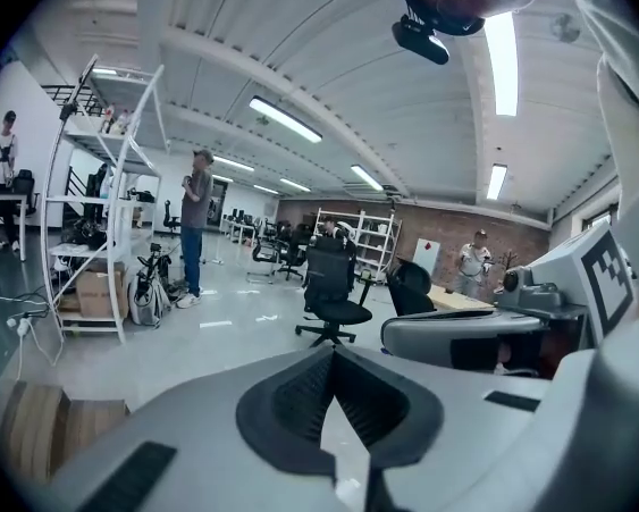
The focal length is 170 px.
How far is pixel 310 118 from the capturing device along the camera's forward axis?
199.6 cm

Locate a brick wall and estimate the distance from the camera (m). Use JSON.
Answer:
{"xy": [451, 232], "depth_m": 3.210}

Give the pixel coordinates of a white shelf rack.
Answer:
[104, 202]

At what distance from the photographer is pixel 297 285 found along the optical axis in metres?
2.726

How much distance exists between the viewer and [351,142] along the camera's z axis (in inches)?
87.29

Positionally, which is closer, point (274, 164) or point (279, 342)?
point (279, 342)

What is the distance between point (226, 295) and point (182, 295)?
49.6 cm

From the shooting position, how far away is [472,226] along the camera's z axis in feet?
9.639

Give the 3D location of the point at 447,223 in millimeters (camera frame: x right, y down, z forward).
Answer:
(2838, -774, 3258)

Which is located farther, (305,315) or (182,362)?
(305,315)

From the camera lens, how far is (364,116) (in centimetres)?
182.6

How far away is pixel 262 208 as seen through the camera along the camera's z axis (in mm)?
4914

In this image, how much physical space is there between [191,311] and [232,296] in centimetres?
53.2

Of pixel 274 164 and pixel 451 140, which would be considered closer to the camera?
pixel 451 140

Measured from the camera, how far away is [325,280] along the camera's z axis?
5.249 ft

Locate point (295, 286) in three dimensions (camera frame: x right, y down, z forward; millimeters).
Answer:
(-379, 484, 2676)

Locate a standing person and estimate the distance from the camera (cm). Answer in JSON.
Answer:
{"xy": [196, 221], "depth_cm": 149.7}

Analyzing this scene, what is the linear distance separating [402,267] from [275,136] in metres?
3.054

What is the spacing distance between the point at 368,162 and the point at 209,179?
243.4cm

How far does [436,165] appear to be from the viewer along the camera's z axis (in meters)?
2.309
